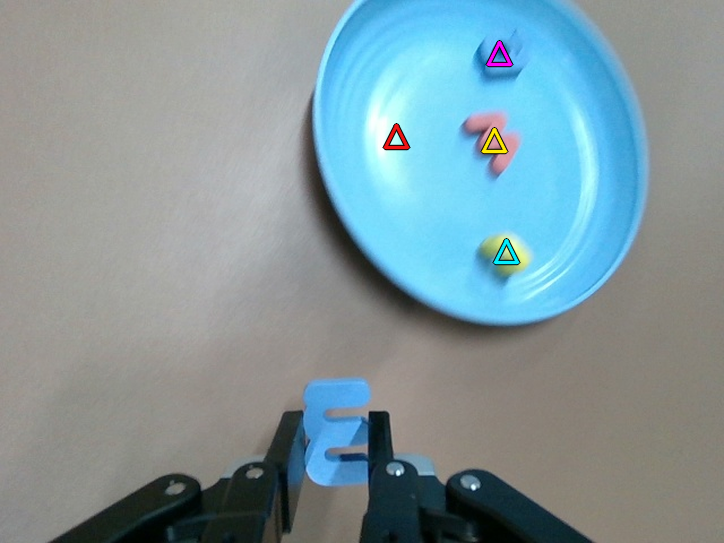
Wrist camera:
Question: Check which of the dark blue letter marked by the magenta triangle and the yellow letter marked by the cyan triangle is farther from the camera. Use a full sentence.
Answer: Comparing how far the dark blue letter marked by the magenta triangle and the yellow letter marked by the cyan triangle are from the camera, the farther is the dark blue letter.

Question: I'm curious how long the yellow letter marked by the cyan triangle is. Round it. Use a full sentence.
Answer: The actual length of the yellow letter marked by the cyan triangle is close to 1 in.

